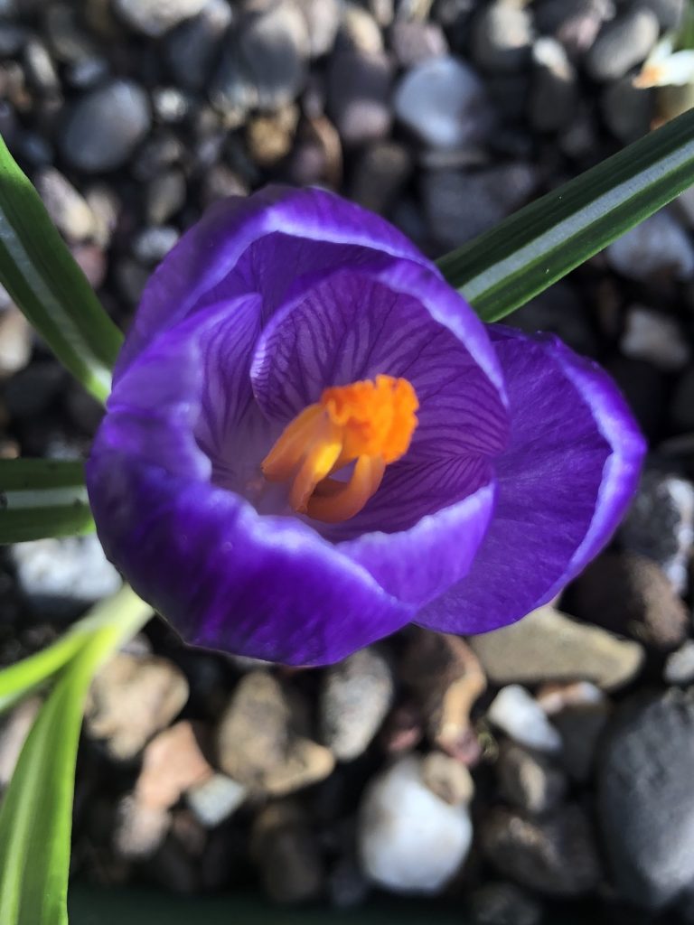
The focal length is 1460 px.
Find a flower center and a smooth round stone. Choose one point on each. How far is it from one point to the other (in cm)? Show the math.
Flower center: at (343, 444), depth ≈ 14.1 cm
Smooth round stone: at (410, 833), depth ≈ 20.3 cm
Difference in the image plane ≈ 5.4 cm
Depth difference = 20.3 - 14.1 = 6.2 cm
Distance = √(difference in the image plane² + depth difference²) = √(5.4² + 6.2²) = 8.2 cm
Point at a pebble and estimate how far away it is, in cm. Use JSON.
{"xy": [557, 651], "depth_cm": 21.8}
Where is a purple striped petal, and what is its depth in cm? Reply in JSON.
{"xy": [545, 484], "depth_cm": 13.7}
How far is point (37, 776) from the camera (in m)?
0.154
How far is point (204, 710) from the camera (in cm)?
21.5
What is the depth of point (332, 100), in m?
0.238
